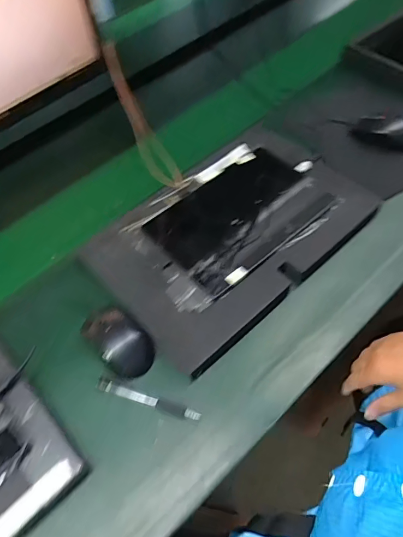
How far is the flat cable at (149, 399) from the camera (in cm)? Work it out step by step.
Edges: (97, 382), (200, 418)
Physical span ≈ 13.3 cm
Apparent span = √((200 − 97)² + (418 − 382)²) = 109 px
Focal length ≈ 410 px
Distance from the camera = focal length × physical span / apparent span = 410 × 13.3 / 109 = 50.0 cm
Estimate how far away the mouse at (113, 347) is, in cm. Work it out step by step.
Edges: (94, 312), (146, 372)
Physical span ≈ 10.3 cm
Apparent span = √((146 − 94)² + (372 − 312)²) = 79 px
Distance from the camera = focal length × physical span / apparent span = 410 × 10.3 / 79 = 53.5 cm
